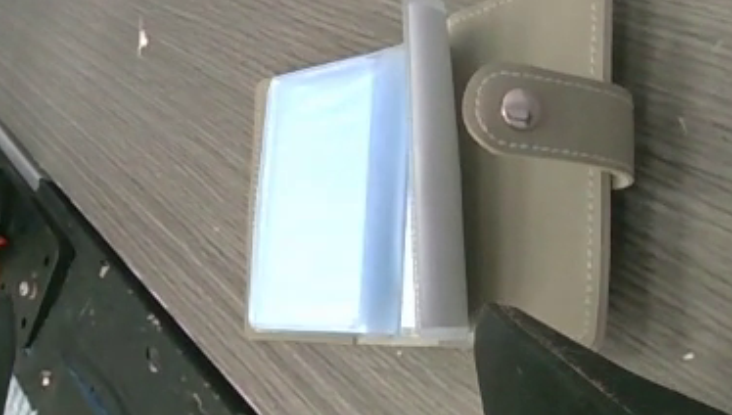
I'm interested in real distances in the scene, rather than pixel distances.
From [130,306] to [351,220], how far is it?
0.538 ft

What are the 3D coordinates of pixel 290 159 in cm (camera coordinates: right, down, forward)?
(-2.8, -1.7, 30.6)

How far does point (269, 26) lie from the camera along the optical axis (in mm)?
357

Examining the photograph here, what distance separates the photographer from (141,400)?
379 mm

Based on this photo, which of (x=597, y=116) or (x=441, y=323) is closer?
(x=597, y=116)

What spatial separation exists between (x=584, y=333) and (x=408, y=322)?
0.06 meters

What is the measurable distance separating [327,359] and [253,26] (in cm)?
15.0

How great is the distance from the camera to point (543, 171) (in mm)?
234

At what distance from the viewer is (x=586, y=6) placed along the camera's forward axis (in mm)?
233

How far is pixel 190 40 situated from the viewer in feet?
1.30

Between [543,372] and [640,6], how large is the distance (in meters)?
0.15

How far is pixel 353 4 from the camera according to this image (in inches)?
12.72

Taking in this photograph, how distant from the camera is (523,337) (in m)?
0.13

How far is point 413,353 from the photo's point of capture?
277 millimetres

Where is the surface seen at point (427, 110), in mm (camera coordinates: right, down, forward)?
(16, -26, 235)

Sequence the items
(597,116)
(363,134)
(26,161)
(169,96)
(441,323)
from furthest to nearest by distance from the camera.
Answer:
(26,161) → (169,96) → (363,134) → (441,323) → (597,116)

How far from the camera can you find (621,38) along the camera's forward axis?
0.25 metres

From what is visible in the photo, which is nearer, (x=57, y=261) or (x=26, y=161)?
(x=57, y=261)

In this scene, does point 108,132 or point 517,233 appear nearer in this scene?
point 517,233

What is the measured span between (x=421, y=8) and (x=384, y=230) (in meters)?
0.07

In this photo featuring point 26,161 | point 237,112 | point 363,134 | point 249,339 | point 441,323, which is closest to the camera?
point 441,323

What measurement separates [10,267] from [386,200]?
29.9 cm

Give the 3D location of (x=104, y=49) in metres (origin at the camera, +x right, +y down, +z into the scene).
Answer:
(-0.146, -0.088, 0.459)
